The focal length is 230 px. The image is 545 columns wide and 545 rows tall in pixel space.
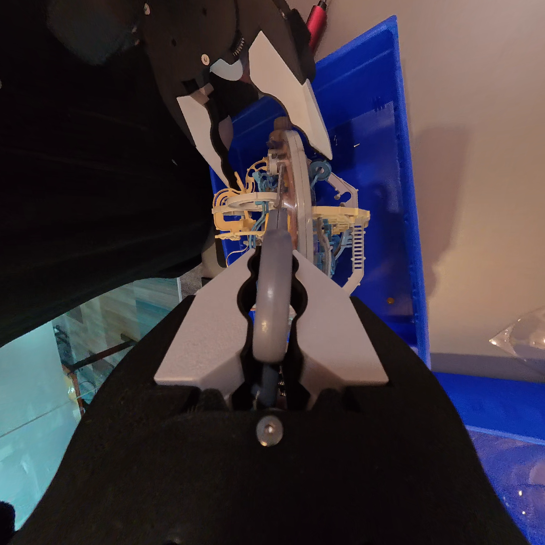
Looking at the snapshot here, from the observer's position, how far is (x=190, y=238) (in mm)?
384

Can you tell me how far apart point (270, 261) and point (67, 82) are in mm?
273

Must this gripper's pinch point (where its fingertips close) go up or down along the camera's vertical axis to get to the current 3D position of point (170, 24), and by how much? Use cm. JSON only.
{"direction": "up", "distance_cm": 14.9}

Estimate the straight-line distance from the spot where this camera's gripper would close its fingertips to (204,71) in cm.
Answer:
14.4

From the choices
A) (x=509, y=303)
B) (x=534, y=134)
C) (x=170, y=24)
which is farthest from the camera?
(x=509, y=303)

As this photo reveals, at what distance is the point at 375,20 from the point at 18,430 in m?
3.024

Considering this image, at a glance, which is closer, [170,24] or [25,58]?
[170,24]

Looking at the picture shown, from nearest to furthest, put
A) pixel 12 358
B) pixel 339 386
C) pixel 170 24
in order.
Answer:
pixel 339 386, pixel 170 24, pixel 12 358

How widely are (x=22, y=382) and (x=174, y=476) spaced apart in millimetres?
2524

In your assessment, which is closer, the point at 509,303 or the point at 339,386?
the point at 339,386

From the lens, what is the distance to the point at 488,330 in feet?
0.822

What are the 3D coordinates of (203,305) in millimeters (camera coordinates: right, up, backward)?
(-27, -13, -88)

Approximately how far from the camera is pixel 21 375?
5.382 feet

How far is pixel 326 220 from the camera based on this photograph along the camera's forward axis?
0.650 feet

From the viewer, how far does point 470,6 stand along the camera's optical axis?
212 mm

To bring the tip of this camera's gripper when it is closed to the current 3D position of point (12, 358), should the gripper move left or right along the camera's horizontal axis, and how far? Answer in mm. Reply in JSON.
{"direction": "left", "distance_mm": 1801}

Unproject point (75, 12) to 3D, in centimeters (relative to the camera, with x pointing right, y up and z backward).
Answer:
(-8.0, 10.5, -9.3)

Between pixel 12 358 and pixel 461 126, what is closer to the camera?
pixel 461 126

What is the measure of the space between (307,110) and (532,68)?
20.8cm

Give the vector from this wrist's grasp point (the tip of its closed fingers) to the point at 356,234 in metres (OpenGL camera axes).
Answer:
(0.081, 0.022, -0.070)

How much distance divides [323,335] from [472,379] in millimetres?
294

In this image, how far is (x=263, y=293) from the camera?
8.1 cm

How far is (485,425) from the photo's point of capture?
187mm

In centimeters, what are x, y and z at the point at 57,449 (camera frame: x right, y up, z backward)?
(-198.2, -163.4, -210.8)

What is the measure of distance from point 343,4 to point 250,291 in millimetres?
368

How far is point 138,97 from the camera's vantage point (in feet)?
0.858

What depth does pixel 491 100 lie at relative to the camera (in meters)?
0.216
